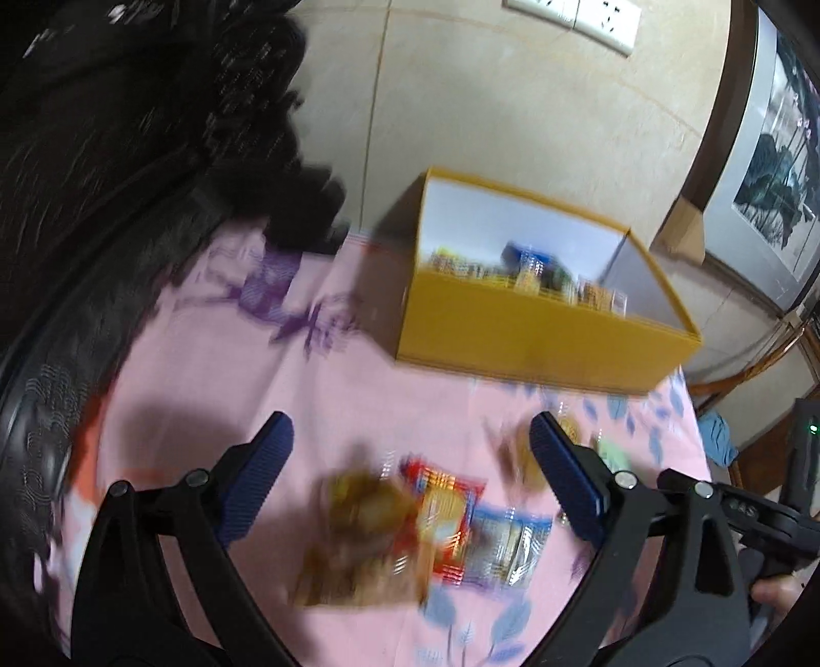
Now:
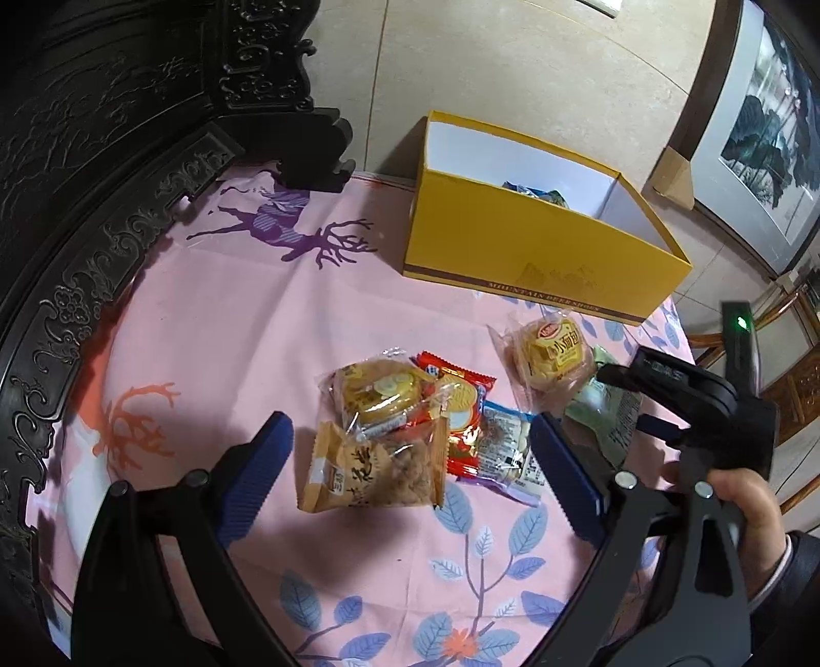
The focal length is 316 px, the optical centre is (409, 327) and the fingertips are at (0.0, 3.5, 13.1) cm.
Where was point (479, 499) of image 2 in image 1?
[463, 600]
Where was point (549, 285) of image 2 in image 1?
[549, 373]
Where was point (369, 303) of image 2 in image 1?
[358, 400]
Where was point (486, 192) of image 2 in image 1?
[479, 293]
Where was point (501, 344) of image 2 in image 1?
[496, 442]
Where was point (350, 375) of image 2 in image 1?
[336, 492]
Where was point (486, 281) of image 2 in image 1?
[483, 372]
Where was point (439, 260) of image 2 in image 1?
[432, 354]
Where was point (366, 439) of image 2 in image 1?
[351, 560]
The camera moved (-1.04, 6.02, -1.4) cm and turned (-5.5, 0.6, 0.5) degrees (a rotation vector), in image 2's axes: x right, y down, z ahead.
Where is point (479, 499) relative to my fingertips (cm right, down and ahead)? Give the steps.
Same point in image 1: (463, 600)
Lens distortion: too large to triangulate
Estimated depth ~ 19.8 cm
Right of the camera ~ 5.0 cm
Down from the camera ~ 12.3 cm
From the fingertips = (right, down, depth) - fingertips = (5.0, 12.3, 19.8) - (0.0, 3.5, 13.1) = (5.0, 8.8, 6.7) cm
Would the fingertips close on that exact spot? no
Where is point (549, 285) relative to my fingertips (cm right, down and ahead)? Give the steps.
Same point in image 1: (549, 373)
Lens distortion: too large to triangulate
Estimated depth ~ 30.4 cm
Right of the camera ~ 14.6 cm
Down from the camera ~ -4.4 cm
From the fingertips = (right, down, depth) - fingertips = (14.6, -4.4, 30.4) - (0.0, 3.5, 13.1) = (14.6, -7.9, 17.3) cm
Would the fingertips close on that exact spot? no
